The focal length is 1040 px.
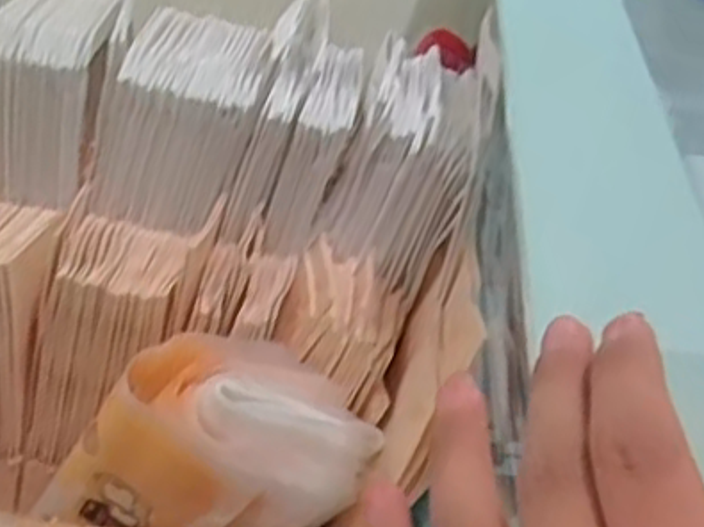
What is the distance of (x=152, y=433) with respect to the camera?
17.61 inches

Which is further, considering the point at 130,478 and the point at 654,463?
the point at 130,478

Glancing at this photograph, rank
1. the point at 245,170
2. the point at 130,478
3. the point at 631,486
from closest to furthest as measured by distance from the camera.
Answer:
the point at 631,486 < the point at 130,478 < the point at 245,170

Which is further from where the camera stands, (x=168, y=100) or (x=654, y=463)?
(x=168, y=100)

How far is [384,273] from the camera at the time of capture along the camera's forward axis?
542mm

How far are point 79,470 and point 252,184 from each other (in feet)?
0.527

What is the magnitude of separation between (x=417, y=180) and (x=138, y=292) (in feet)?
0.481

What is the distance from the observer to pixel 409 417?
18.41 inches

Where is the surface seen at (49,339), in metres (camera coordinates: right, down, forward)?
(-0.152, 0.038, 0.528)

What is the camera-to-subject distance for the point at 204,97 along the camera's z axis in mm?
504

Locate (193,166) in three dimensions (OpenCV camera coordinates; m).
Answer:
(-0.080, -0.049, 0.528)

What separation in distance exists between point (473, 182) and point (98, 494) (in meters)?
0.225

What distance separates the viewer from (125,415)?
448 mm

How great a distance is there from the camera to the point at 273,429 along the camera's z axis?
462 millimetres

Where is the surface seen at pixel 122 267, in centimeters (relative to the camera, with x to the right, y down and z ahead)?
(-11.4, 0.2, 51.8)

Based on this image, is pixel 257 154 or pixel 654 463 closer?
pixel 654 463

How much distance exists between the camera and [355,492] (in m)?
0.472

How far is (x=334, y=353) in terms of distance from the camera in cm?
51.0

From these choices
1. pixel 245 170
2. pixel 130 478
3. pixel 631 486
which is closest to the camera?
pixel 631 486

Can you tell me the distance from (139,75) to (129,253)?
9.0 cm

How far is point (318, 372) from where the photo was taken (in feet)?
1.665

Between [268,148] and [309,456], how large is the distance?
15.2 centimetres

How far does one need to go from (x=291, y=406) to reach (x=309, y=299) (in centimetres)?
6.7
